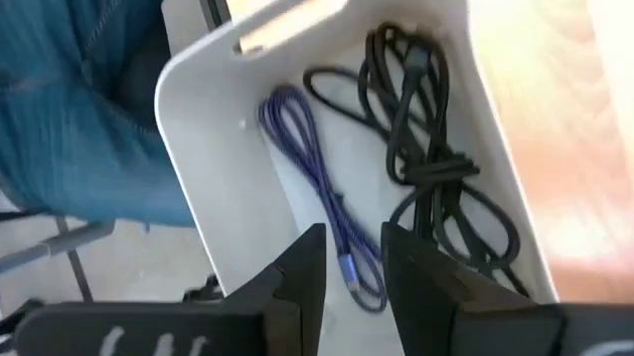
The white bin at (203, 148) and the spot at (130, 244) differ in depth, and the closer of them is the white bin at (203, 148).
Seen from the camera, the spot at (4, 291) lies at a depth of 1659 mm.
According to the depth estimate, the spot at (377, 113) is 179 mm from the camera.
